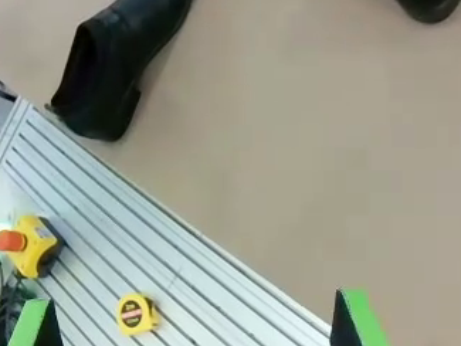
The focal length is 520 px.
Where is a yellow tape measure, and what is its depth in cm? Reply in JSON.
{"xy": [135, 312], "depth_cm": 71.0}
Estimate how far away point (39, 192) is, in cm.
90.7
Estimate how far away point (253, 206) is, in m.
0.514
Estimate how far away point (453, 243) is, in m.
0.398
